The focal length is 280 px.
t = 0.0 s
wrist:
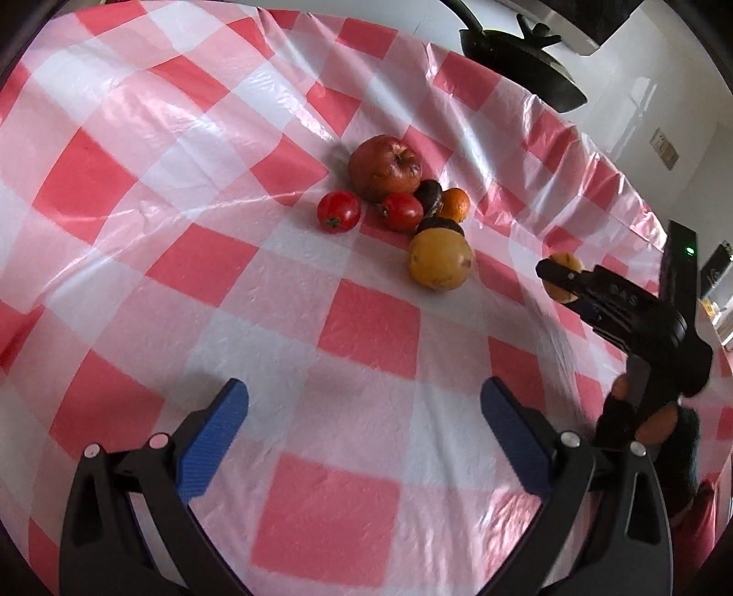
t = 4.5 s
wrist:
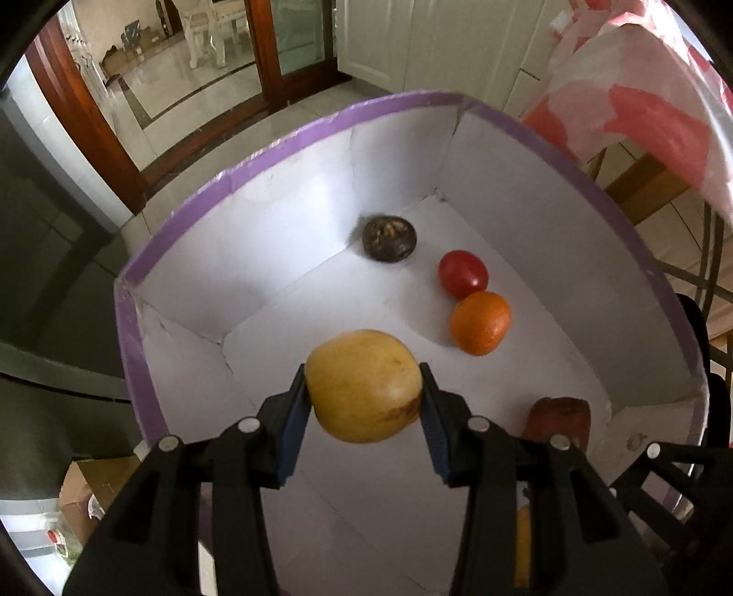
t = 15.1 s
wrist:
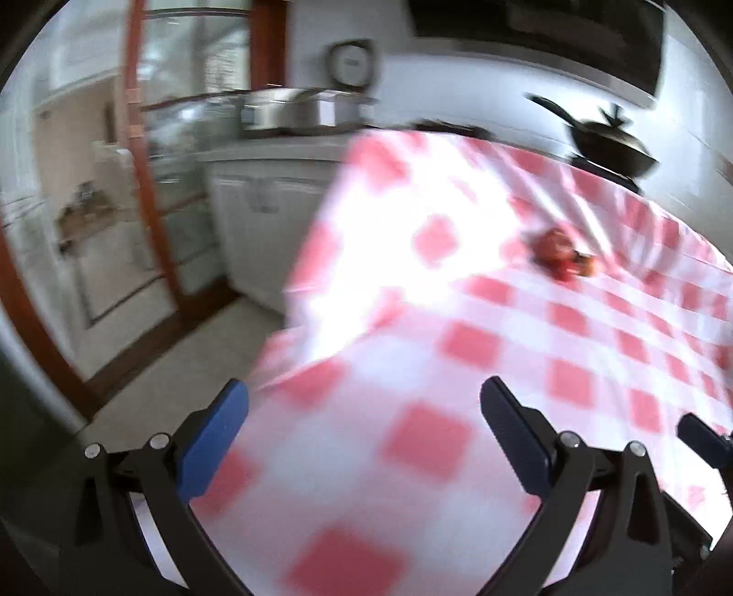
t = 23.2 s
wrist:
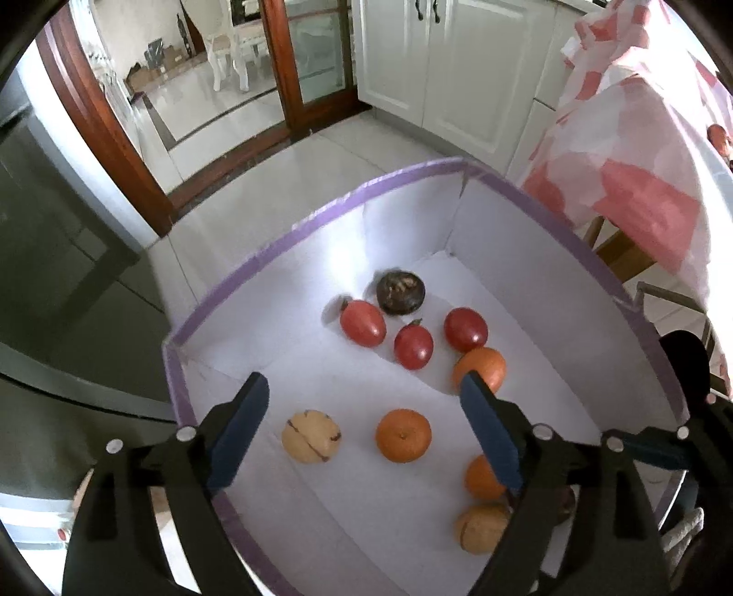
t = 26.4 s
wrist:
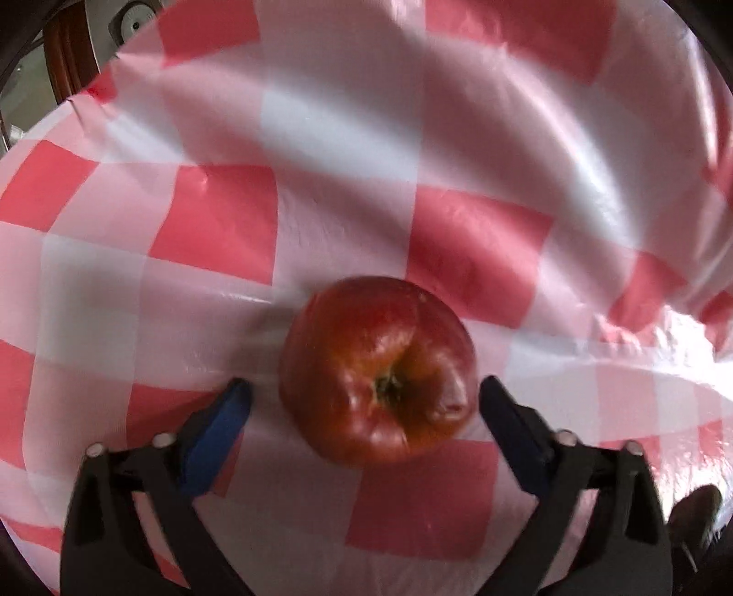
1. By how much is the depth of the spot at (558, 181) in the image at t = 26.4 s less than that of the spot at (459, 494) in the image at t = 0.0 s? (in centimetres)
3.8 cm.
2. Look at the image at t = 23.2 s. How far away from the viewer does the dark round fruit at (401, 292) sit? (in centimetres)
Approximately 23.1 cm.
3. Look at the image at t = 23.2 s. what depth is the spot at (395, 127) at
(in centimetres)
Approximately 107.6 cm.
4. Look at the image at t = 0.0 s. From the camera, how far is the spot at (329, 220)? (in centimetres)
Approximately 18.9 cm.
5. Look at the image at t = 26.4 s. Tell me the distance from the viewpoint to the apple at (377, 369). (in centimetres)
Approximately 6.6 cm.
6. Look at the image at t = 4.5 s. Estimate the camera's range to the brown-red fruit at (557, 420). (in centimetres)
Approximately 13.7 cm.
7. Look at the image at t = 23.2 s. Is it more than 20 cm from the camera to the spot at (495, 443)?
No.
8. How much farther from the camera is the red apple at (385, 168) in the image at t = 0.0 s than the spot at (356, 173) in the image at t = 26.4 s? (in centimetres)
12.1 cm.
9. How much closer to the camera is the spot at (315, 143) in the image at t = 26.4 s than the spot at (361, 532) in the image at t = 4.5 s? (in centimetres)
6.0 cm.
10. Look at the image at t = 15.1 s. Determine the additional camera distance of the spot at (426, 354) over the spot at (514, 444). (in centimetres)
Approximately 17.5 cm.
